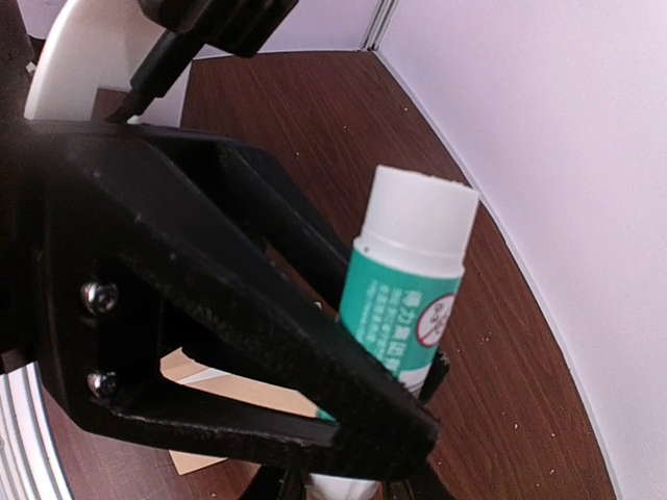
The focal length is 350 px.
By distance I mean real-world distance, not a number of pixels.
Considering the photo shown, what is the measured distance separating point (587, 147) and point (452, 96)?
0.289m

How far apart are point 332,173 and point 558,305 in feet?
1.435

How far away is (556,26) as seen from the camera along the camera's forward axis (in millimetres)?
395

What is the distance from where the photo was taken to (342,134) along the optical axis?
0.565 meters

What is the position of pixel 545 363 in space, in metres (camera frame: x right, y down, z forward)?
(0.329, 0.184, 0.477)

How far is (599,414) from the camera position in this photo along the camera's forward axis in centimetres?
45.6

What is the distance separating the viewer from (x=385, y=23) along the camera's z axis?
708 mm

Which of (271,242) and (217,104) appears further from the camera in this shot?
(217,104)

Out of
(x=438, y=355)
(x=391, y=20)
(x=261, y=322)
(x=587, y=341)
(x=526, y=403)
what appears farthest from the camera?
(x=391, y=20)

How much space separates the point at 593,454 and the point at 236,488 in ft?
1.862

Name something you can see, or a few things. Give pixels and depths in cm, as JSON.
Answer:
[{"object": "glue stick", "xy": [406, 302], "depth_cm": 5.4}]

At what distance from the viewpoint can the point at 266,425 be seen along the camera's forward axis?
0.197 ft

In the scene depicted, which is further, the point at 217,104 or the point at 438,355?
the point at 217,104

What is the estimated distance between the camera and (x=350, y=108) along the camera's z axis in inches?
23.80

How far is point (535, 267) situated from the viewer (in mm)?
552

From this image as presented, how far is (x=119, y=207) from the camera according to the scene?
0.148ft

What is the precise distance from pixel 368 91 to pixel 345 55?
125 millimetres

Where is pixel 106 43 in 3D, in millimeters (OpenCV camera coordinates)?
(-54, -48, 61)
